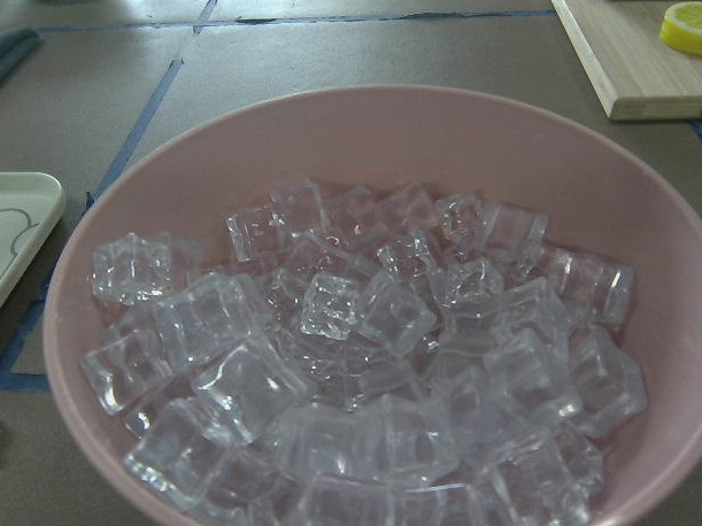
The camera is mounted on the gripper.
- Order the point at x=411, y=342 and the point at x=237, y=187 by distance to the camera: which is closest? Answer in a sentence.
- It's the point at x=411, y=342.
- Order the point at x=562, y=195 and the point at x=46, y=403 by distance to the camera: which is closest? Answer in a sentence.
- It's the point at x=562, y=195.
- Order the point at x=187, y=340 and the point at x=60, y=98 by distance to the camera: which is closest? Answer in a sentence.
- It's the point at x=187, y=340.
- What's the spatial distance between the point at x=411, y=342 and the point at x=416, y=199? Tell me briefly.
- Estimated: 7.6 cm.
